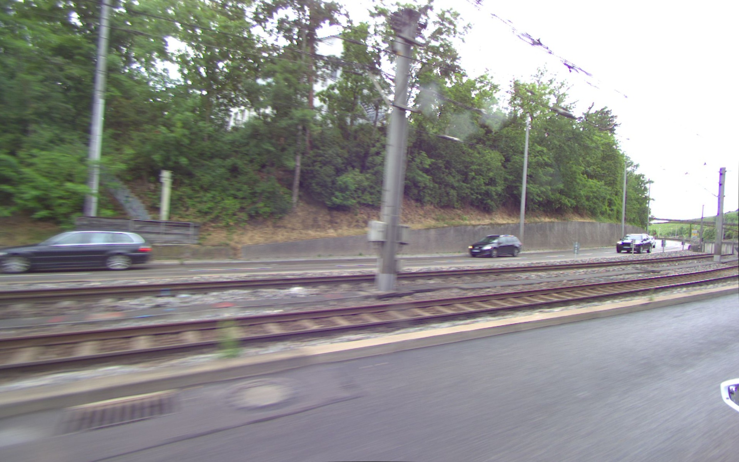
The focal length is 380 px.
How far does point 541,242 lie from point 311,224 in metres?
24.3

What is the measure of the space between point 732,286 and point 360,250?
15.8 meters

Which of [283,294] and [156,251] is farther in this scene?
[156,251]

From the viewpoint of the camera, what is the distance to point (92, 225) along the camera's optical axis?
1559 centimetres

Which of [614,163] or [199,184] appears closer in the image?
[199,184]

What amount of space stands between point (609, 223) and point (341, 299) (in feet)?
176

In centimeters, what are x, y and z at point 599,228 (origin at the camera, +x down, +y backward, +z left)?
(-61, -4794, -2872)

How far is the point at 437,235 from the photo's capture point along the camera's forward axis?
26.1 metres

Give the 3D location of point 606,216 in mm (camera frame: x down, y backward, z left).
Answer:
(-2359, -53500, -33086)

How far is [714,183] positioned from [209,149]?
34.2 metres

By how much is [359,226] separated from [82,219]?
44.4ft

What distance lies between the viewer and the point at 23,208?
15635 millimetres

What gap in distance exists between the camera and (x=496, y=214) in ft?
111

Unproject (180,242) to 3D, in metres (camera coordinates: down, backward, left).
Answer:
(0.37, -17.14, 8.66)

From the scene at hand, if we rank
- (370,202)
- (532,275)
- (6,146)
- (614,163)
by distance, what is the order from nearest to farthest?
(532,275)
(6,146)
(370,202)
(614,163)

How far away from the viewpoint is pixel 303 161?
23.3 meters

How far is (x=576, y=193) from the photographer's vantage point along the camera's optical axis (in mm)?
44722

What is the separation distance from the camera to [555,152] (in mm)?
46157

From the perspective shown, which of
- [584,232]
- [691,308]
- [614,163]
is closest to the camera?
[691,308]

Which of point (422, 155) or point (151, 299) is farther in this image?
point (422, 155)

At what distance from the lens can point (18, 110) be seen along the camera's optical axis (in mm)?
15933

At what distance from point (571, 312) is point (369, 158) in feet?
66.3

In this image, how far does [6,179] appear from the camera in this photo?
49.9 ft
